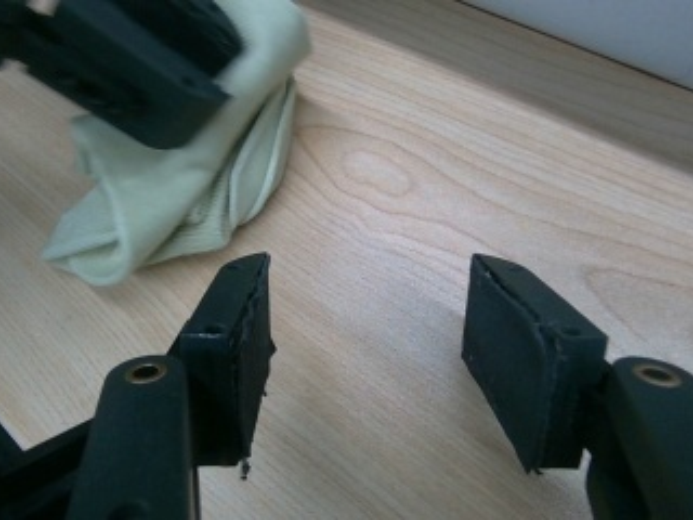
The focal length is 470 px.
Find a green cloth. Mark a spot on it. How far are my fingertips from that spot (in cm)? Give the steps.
Where the fingertips would meet: pixel (365, 287), depth ≈ 11.2 cm
Green cloth: pixel (185, 185), depth ≈ 13.4 cm
Ahead = object depth - fingertip depth = 13.4 - 11.2 = 2.2 cm
Right of the fingertips ≈ -5.0 cm
Down from the fingertips ≈ -2.8 cm
Straight-line distance = sqrt(ahead^2 + right^2 + down^2) = sqrt(2.2^2 + (-5.0)^2 + (-2.8)^2) = 6.1 cm
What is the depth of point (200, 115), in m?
0.113
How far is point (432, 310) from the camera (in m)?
0.130
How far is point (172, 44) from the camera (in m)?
0.123
